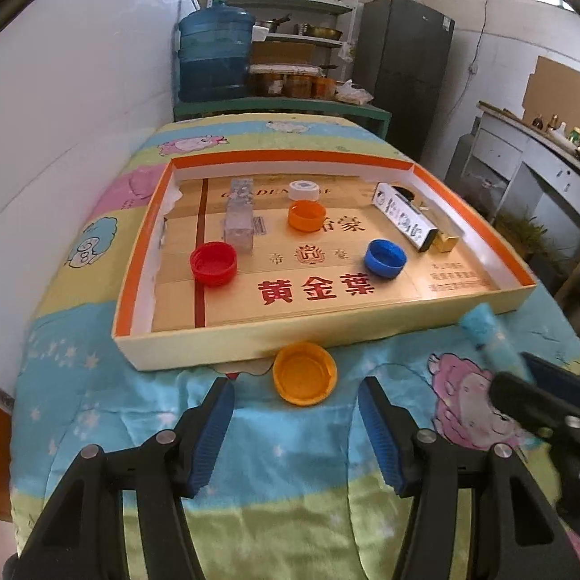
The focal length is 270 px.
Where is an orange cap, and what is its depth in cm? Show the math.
Location: (305, 373)
Edge pixels: (301, 341), (308, 406)
Apparent size = √((308 − 301)² + (406 − 341)²) = 65 px
True size ≈ 3.2 cm
Depth = focal length × true size ÷ apparent size = 270 × 3.2 ÷ 65 = 13.3 cm
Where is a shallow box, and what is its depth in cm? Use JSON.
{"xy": [194, 343], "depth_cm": 11.5}
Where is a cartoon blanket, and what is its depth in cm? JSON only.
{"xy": [292, 482], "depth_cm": 10.3}
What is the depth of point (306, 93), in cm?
78.8
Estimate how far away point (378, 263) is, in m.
0.179
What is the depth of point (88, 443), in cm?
9.6
